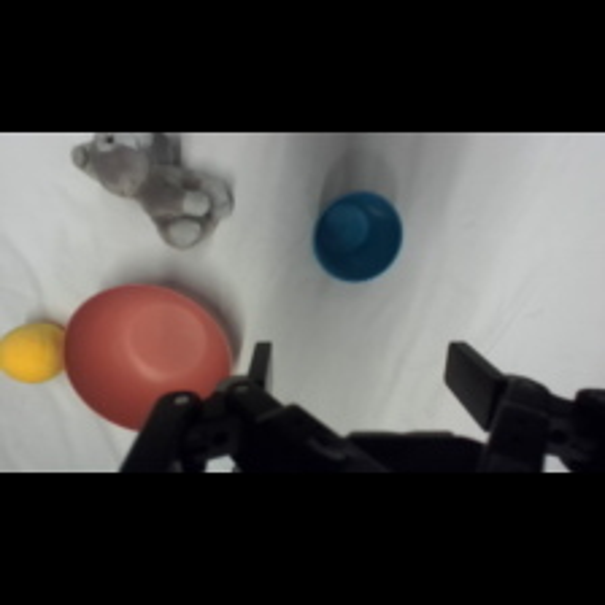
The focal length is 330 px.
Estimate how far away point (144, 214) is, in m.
0.353
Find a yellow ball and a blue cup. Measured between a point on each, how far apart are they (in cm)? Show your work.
Yellow ball: at (33, 355), depth ≈ 35.0 cm
Blue cup: at (357, 236), depth ≈ 36.2 cm
Gap in the image plane ≈ 37.3 cm
Depth gap = 36.2 - 35.0 = 1.2 cm
Straight-line distance = √(gap in the image plane² + depth gap²) = √(37.3² + 1.2²) = 37.3 cm
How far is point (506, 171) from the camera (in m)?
0.348
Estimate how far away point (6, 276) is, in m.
0.372
